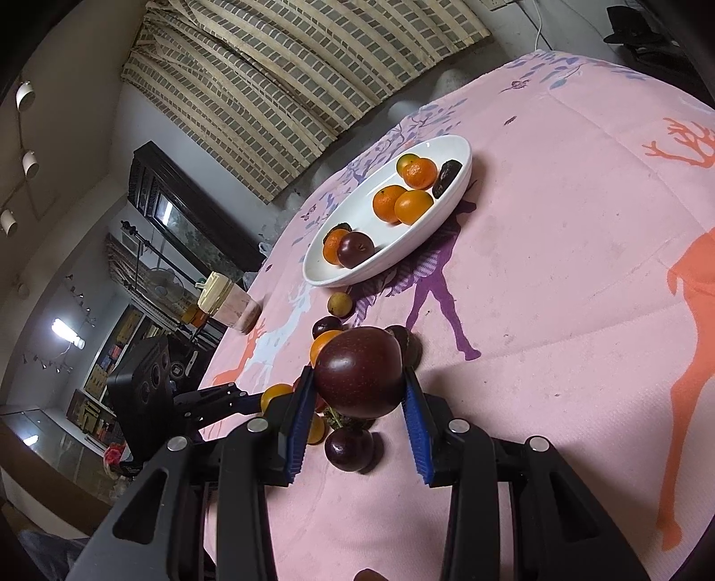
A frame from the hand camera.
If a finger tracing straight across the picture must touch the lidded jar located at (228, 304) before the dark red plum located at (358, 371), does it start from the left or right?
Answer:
left
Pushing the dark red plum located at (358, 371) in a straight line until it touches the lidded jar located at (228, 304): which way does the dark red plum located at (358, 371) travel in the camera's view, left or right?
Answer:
left
